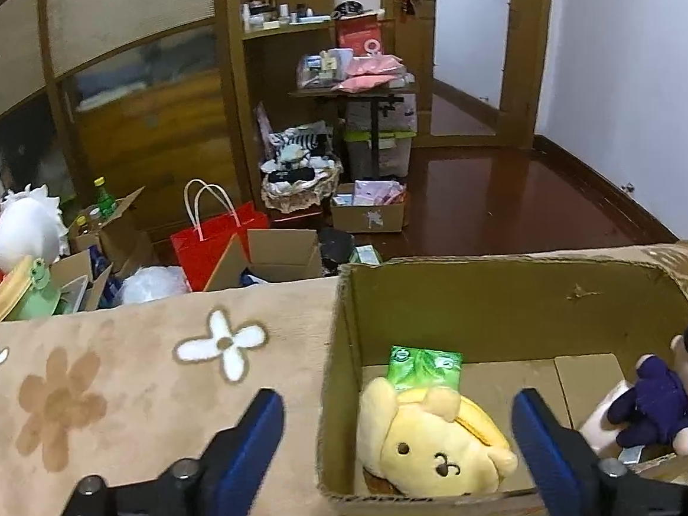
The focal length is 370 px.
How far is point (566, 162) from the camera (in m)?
1.721
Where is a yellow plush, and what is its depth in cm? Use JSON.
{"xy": [439, 444], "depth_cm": 17.2}
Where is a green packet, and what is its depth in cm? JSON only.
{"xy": [425, 368], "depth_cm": 25.1}
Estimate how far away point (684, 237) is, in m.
1.091
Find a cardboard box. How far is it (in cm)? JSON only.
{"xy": [498, 291], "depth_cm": 24.0}
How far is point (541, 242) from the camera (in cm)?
127.1
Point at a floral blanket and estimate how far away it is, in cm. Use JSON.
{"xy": [108, 385], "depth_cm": 26.5}
